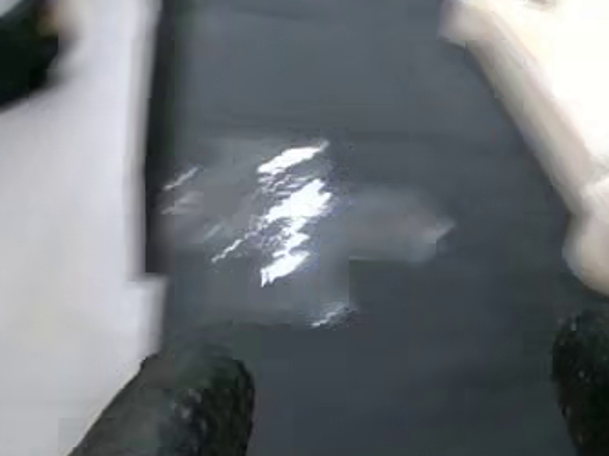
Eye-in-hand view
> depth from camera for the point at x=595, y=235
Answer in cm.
approximately 25.7cm
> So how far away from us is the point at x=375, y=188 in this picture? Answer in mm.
approximately 301mm
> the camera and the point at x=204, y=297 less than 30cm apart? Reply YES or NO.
YES
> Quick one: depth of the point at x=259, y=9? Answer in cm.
approximately 47.1cm
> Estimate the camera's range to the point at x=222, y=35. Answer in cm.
approximately 42.9cm
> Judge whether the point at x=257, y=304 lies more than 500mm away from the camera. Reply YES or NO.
NO
